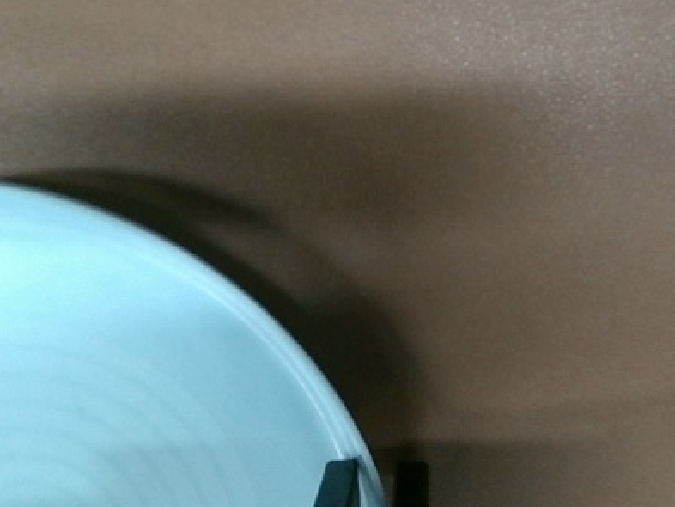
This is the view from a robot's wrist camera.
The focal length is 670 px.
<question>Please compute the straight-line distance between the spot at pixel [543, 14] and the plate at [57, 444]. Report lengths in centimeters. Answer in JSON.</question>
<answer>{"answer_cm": 15.0}</answer>
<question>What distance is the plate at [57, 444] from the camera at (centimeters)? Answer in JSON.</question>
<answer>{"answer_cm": 16.9}</answer>
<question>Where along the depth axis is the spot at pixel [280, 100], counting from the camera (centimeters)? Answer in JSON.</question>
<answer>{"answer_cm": 14.7}</answer>
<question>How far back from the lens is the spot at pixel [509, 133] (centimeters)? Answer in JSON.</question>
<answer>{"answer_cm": 14.1}</answer>
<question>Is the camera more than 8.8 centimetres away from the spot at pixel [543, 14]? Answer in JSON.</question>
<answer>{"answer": true}</answer>
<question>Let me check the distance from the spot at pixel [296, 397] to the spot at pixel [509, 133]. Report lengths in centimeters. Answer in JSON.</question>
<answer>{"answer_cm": 7.7}</answer>
